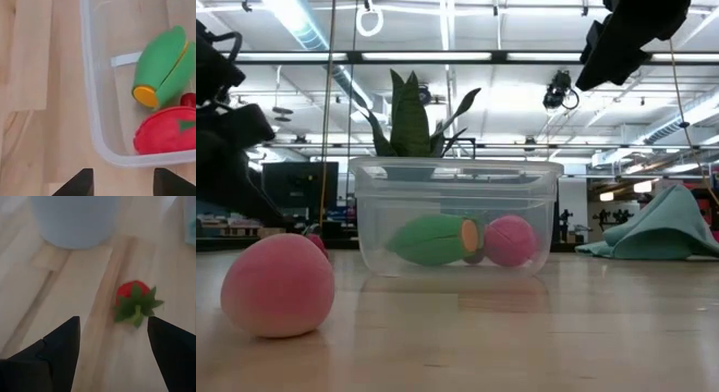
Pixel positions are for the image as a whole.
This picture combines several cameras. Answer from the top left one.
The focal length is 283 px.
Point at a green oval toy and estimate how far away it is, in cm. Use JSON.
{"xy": [163, 64], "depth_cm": 24.8}
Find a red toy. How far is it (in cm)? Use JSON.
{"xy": [178, 131], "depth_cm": 22.8}
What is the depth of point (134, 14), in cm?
32.7
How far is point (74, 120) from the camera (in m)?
0.293
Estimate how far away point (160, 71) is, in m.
0.247
